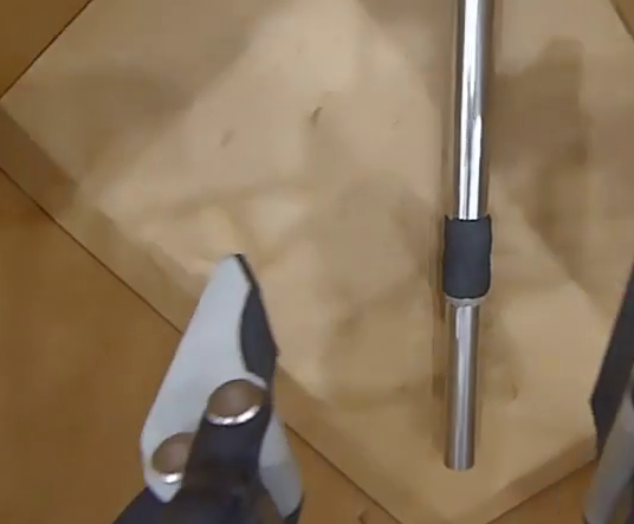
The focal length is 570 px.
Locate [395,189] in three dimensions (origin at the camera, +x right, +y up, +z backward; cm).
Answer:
(2.9, 2.5, -22.4)

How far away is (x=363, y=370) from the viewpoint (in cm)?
26.3

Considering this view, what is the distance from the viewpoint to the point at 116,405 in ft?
0.75

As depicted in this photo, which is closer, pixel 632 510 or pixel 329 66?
pixel 632 510

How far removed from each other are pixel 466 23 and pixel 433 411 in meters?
0.17

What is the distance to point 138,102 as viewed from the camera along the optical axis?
0.23 meters

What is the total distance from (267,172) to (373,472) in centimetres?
15.5

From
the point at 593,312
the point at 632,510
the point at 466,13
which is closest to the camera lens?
the point at 632,510

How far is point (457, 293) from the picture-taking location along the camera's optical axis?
8.70 inches

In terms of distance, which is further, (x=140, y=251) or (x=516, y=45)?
(x=140, y=251)

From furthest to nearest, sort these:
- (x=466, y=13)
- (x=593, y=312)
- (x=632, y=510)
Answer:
1. (x=593, y=312)
2. (x=466, y=13)
3. (x=632, y=510)

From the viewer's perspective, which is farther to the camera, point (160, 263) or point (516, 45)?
point (160, 263)

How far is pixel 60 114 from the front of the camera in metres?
0.23

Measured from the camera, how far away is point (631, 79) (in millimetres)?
189

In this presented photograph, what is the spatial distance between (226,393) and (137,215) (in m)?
0.16

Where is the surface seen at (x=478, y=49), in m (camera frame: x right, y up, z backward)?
(0.053, 0.071, -0.186)

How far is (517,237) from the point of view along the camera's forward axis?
0.736ft

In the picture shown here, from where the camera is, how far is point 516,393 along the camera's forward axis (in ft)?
0.84

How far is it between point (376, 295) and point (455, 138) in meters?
0.08

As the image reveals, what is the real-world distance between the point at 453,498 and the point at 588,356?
10.2cm

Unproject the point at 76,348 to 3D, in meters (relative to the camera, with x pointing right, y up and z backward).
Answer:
(-0.082, -0.031, -0.230)

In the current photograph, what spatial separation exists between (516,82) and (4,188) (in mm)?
194

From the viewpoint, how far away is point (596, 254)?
0.22 m
